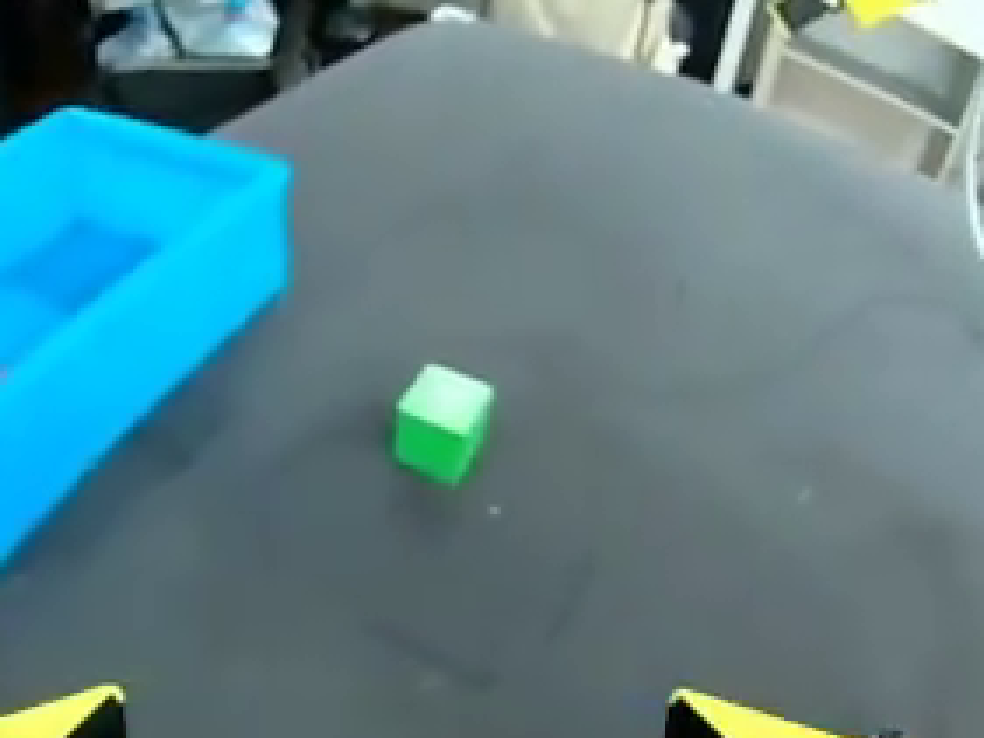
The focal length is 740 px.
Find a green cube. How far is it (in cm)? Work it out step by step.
Pixel: (446, 403)
Edges: (417, 471), (465, 374)
Size in the image = sqrt((465 - 417)**2 + (471 - 374)**2) = 108 px
Real size ~ 4.4 cm
Distance from the camera = focal length * real size / size in the image = 740 * 4.4 / 108 = 30.1 cm
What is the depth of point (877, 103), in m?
2.064
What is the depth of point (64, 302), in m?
0.362
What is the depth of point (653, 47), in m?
1.584
